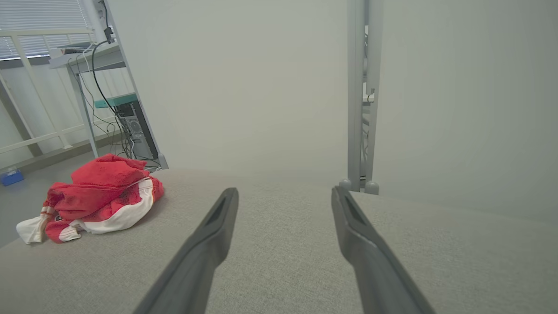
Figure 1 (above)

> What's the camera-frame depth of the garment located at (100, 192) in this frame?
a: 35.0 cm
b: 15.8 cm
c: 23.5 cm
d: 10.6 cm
a
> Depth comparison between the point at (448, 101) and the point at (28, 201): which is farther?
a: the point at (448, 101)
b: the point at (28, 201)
b
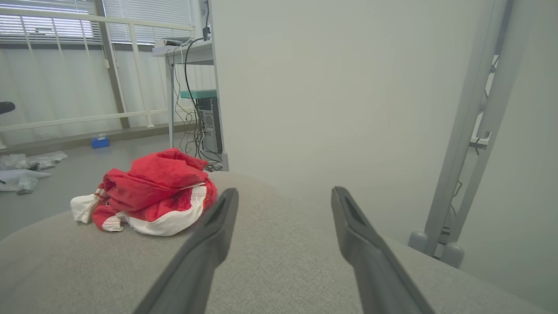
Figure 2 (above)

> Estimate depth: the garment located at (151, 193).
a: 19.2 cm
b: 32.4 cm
b
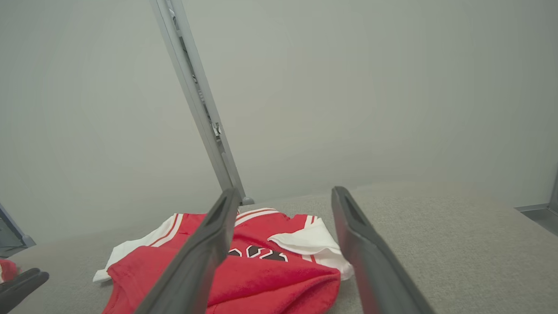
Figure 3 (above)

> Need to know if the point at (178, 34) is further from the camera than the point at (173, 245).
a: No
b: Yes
b
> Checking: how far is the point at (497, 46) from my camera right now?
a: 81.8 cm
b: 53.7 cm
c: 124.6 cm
b
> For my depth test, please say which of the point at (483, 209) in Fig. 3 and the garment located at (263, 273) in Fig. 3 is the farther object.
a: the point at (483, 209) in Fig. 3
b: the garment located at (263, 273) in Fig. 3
a
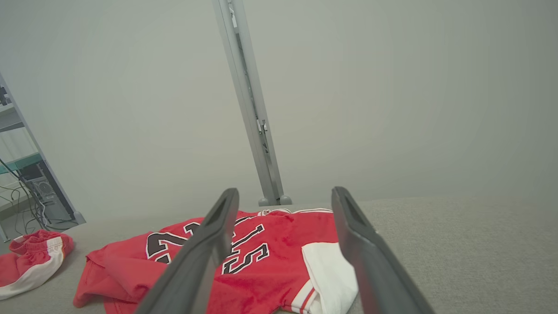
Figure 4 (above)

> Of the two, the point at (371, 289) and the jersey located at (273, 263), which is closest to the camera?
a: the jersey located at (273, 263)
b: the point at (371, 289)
b
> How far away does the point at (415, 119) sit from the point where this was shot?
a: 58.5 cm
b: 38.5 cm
a
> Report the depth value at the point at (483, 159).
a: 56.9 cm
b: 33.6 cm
a
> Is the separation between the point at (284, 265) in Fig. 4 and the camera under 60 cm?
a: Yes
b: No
a
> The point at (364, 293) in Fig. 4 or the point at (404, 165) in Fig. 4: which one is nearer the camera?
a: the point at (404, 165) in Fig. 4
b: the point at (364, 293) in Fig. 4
b
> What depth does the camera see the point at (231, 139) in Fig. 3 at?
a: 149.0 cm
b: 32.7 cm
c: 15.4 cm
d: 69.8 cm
d
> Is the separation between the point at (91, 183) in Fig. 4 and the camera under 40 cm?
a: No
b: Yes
a
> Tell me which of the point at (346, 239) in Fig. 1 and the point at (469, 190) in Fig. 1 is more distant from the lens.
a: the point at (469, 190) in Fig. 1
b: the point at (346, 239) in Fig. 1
a
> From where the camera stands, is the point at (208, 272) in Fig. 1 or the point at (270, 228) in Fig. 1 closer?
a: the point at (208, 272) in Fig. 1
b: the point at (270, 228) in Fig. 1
a
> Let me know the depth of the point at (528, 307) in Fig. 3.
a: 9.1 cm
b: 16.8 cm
b
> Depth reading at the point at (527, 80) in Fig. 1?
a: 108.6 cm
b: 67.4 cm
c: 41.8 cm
c
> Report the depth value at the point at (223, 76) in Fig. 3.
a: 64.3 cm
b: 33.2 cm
a
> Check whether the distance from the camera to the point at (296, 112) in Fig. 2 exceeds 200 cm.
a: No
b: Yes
a
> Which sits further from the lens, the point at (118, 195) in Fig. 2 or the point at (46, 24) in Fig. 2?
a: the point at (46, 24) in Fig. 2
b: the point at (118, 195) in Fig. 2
a
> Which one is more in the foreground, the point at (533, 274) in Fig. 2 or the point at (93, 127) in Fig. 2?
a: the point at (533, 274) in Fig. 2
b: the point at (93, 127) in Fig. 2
a
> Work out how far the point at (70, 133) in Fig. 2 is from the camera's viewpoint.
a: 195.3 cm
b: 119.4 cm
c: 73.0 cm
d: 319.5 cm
a
